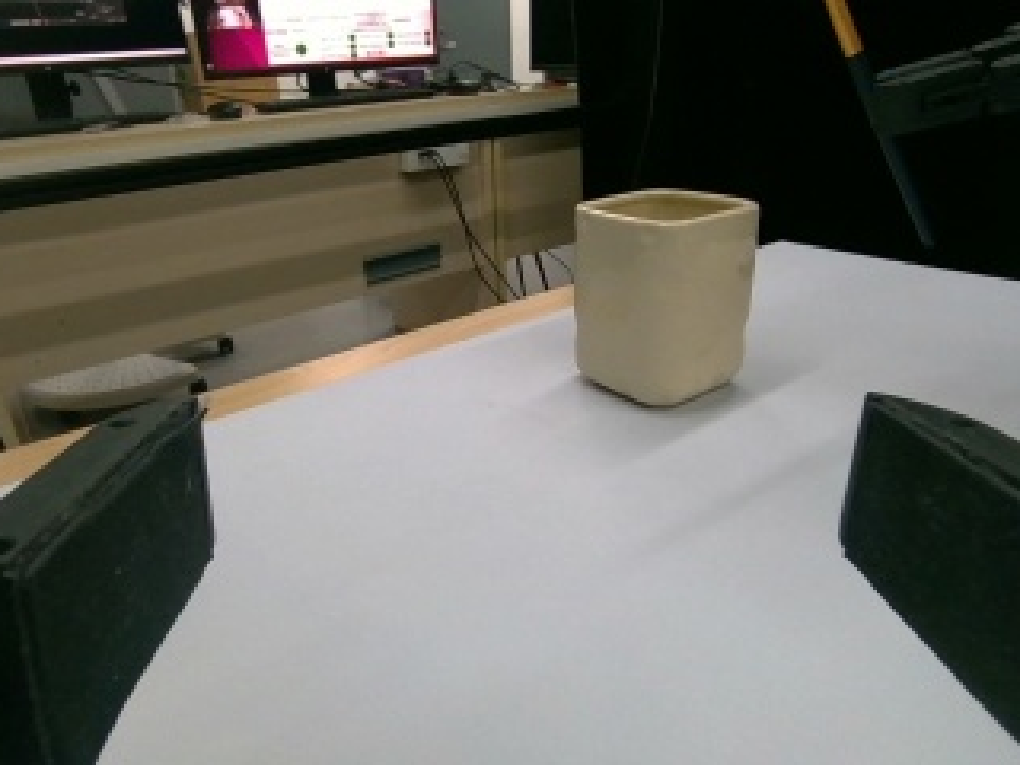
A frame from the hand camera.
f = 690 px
The width across the cup seen at x=667, y=240 works out to 96 mm.
